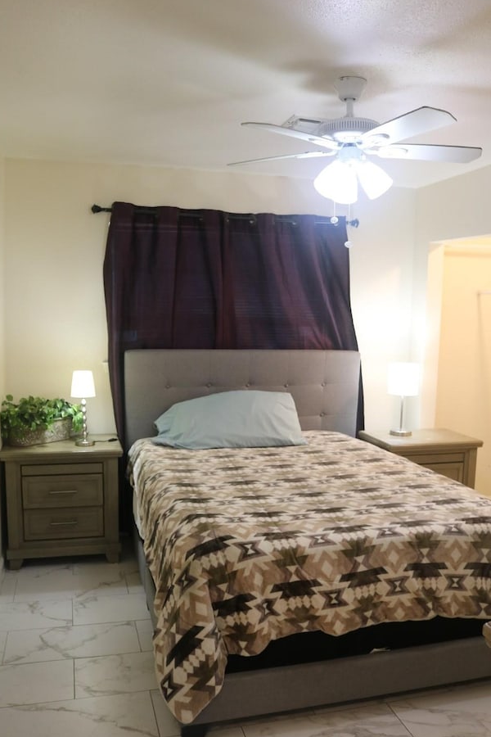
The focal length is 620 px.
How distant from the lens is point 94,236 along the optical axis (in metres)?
3.98

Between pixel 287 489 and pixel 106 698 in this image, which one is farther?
pixel 287 489

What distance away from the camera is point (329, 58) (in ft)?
7.42

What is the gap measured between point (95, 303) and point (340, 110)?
1.97 m

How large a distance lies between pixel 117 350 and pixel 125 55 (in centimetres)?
203

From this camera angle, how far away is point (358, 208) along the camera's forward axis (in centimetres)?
443

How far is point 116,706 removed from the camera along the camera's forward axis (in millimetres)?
2339

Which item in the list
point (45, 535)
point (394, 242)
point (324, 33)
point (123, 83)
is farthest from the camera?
point (394, 242)

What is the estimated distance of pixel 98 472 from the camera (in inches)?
142

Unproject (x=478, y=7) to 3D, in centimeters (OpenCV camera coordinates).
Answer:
(71, -109, 190)

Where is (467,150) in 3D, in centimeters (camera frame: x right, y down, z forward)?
(90, -88, 254)

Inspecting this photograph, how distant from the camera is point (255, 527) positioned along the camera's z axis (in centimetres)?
231

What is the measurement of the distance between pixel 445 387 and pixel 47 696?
3691 mm

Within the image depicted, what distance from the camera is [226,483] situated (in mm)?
2906

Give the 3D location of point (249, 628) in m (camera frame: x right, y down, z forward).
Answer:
(0.01, 0.88, 2.11)

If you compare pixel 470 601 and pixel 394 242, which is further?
pixel 394 242

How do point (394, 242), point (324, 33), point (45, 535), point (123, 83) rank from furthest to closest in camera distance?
point (394, 242) > point (45, 535) > point (123, 83) > point (324, 33)

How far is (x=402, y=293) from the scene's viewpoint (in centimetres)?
459

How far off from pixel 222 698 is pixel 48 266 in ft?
9.07

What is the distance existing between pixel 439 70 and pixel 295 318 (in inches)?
83.7

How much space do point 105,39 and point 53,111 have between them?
90 cm

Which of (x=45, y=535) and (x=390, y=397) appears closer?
(x=45, y=535)

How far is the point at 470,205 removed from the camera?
4.00 meters
